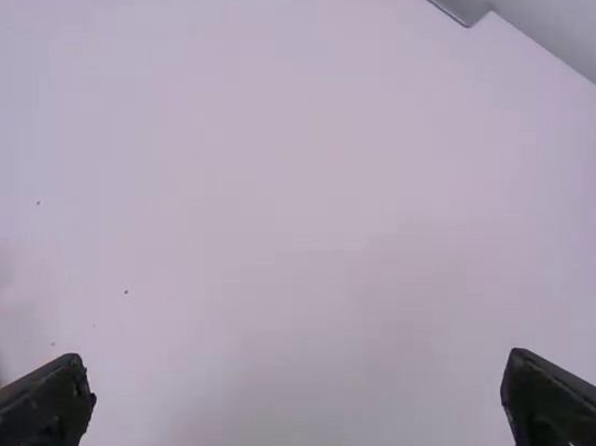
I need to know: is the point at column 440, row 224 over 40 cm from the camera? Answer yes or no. No.
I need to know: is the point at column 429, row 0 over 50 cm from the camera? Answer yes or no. No.
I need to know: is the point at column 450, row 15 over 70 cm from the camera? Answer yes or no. No.
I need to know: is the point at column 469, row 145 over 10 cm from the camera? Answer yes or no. Yes.
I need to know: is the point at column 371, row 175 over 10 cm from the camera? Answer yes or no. Yes.
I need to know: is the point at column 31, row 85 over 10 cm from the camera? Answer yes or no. Yes.
